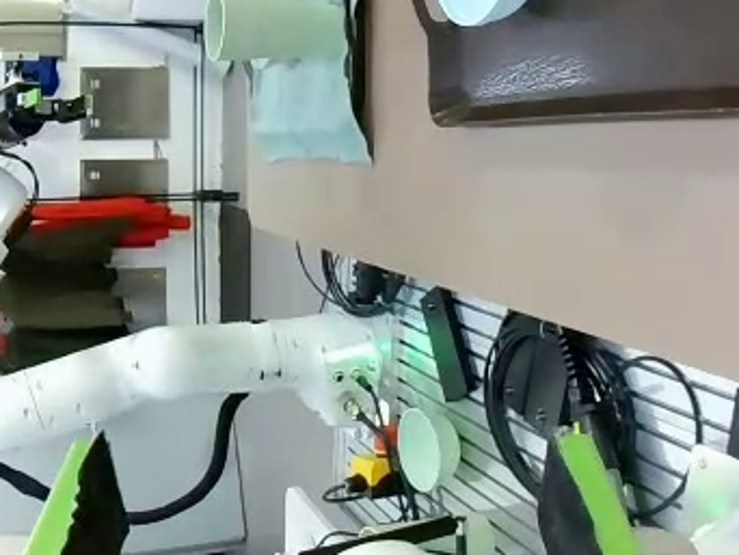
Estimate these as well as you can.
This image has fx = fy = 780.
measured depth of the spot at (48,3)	4.04 m
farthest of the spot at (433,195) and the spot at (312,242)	The spot at (312,242)
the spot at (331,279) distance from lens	1.29 m
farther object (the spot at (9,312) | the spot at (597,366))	The spot at (9,312)
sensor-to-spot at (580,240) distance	0.58 m
